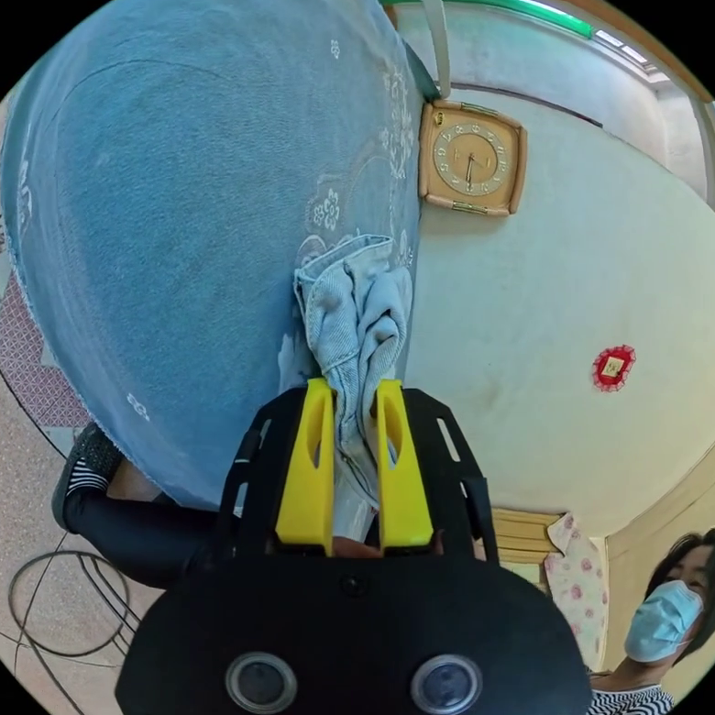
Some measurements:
From the lens, the spot at pixel (534, 327) is about 1.21 meters away.
The spot at pixel (584, 420) is at a depth of 1.35 meters.
Of the spot at pixel (217, 276) and the spot at pixel (543, 500), nearest the camera position is the spot at pixel (217, 276).
The spot at pixel (302, 181) sits 0.21 meters from the camera.
From the spot at pixel (555, 551) to the spot at pixel (584, 420) it is 1.56 meters.
By my estimate, the spot at pixel (415, 371) is 1.59 meters from the camera.
